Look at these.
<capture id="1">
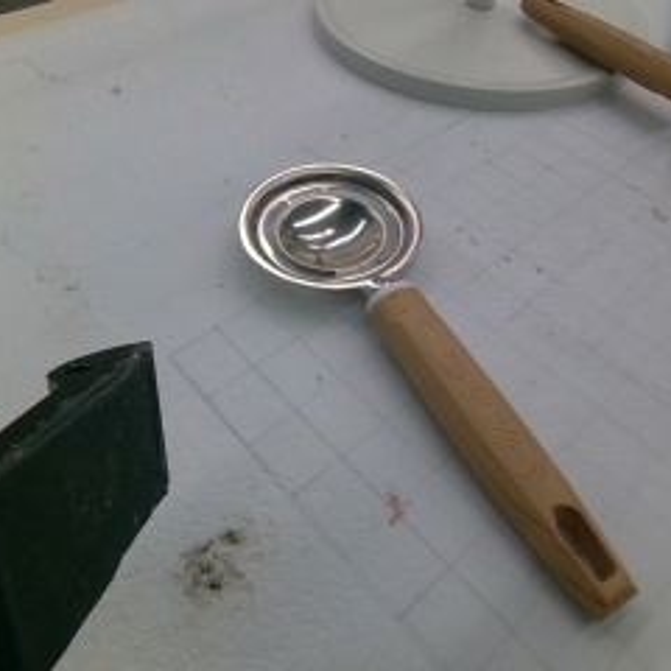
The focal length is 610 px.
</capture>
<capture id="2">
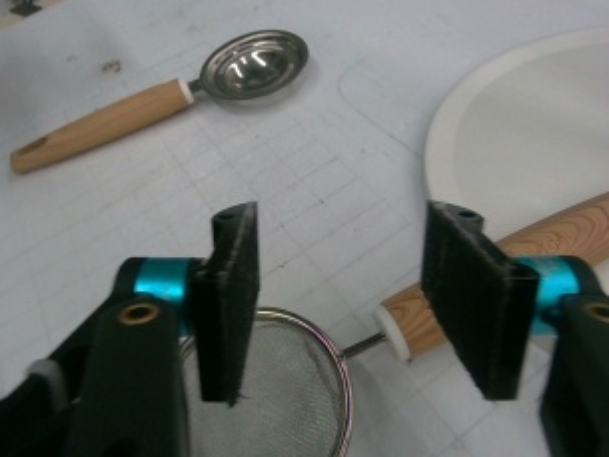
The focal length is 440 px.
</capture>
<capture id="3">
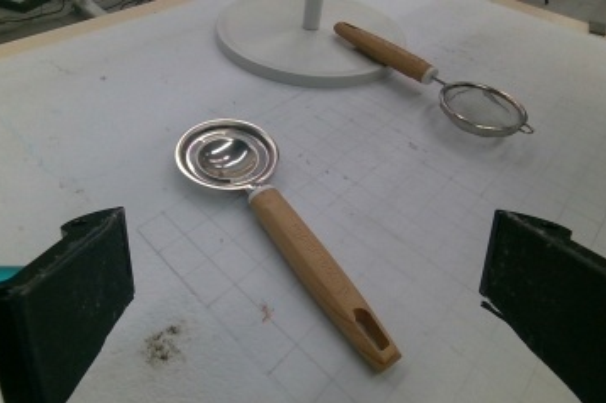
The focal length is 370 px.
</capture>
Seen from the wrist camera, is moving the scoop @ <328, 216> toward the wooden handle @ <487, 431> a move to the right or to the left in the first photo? right
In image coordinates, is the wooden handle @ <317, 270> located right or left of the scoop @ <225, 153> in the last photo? right
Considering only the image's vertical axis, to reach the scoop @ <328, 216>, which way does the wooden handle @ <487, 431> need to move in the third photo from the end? up
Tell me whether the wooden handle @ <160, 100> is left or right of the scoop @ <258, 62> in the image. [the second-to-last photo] left
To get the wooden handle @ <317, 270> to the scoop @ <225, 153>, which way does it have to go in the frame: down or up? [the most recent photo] up
